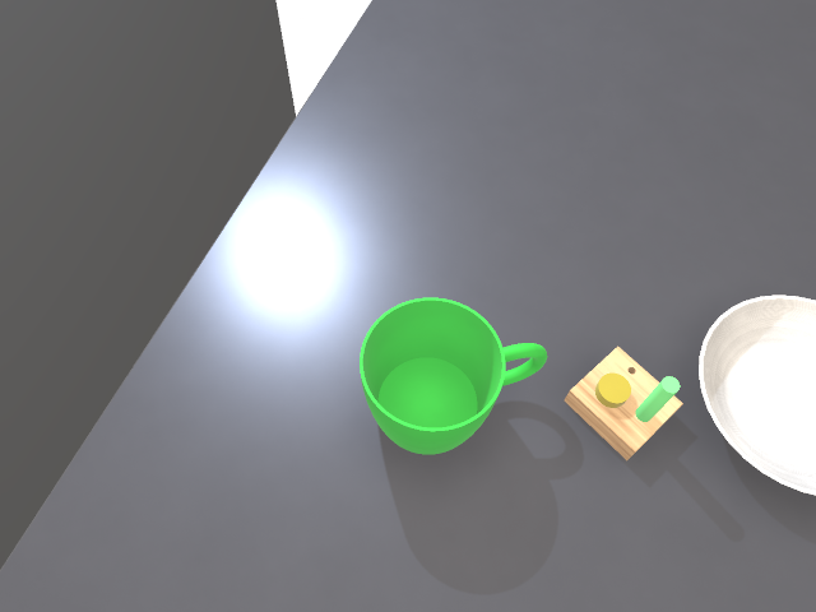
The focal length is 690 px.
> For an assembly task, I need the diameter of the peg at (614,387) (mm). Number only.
23
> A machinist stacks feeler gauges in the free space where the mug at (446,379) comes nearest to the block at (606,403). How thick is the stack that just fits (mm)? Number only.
28
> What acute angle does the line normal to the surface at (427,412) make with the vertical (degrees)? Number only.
0
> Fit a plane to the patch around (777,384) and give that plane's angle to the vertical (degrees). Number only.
90
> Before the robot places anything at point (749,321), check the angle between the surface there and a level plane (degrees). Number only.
44
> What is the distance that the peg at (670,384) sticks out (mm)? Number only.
55
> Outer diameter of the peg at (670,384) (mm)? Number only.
12
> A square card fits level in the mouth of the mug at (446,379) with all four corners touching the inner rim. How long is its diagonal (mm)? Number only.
89
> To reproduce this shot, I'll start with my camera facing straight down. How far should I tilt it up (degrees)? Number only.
29
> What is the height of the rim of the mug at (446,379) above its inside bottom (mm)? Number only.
74
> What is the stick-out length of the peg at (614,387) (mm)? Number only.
9
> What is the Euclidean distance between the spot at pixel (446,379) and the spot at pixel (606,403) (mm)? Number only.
116
